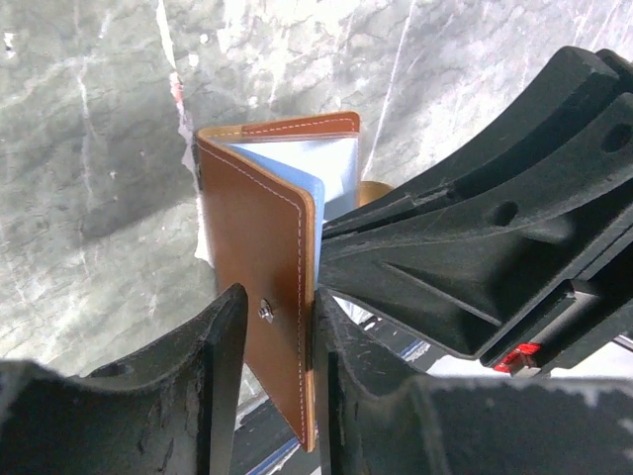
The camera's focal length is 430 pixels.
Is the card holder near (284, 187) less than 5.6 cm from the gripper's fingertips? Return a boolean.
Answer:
true
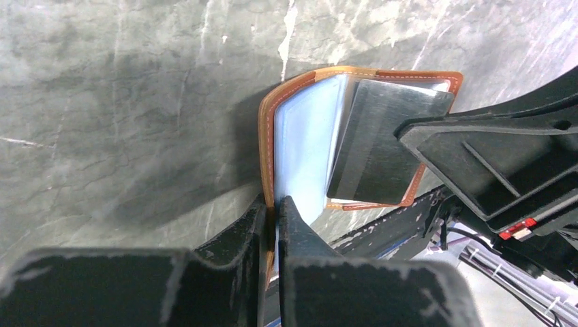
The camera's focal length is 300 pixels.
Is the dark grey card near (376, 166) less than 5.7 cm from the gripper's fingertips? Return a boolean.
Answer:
false
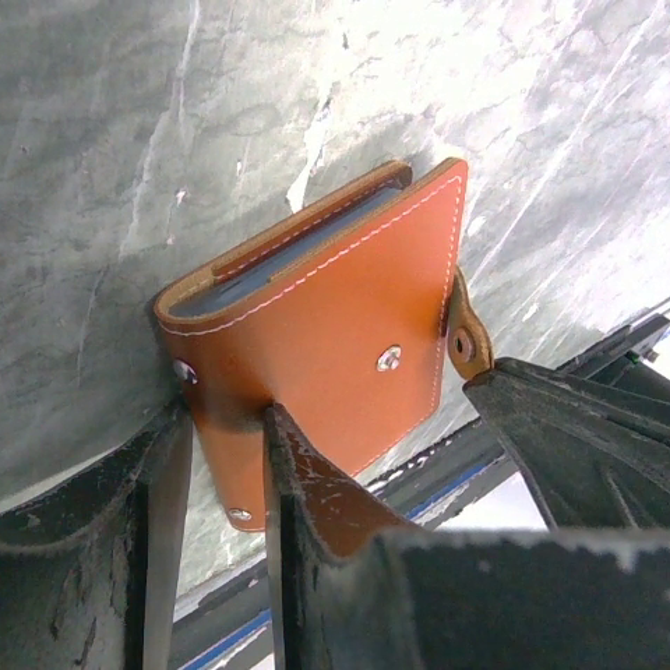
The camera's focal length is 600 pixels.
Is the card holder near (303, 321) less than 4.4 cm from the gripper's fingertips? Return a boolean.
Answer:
true
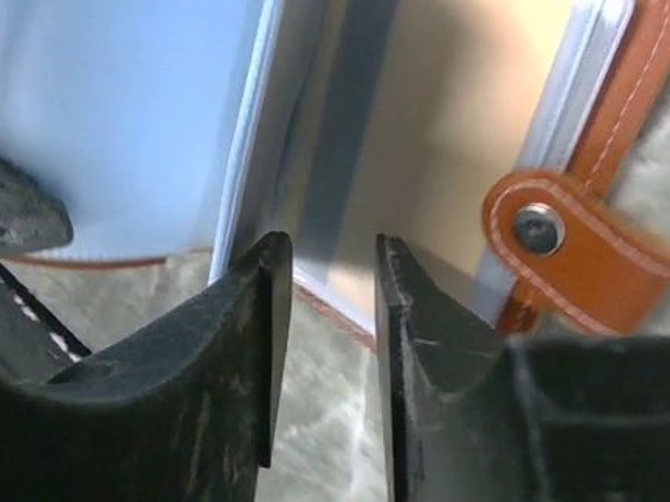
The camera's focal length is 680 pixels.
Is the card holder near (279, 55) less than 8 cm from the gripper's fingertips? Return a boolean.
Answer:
true
